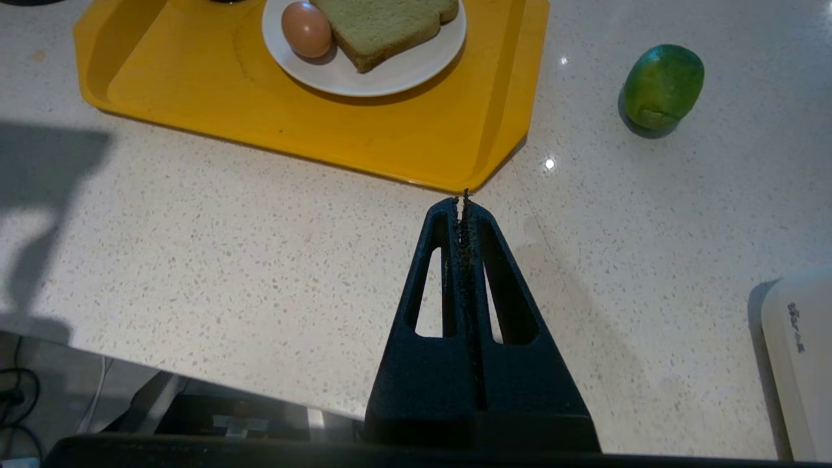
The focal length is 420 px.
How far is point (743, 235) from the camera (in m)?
0.360
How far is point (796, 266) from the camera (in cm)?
35.1
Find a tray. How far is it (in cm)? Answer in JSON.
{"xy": [312, 123], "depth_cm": 38.5}
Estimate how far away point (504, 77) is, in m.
0.389
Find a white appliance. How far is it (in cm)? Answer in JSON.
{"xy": [799, 364], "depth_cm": 27.7}
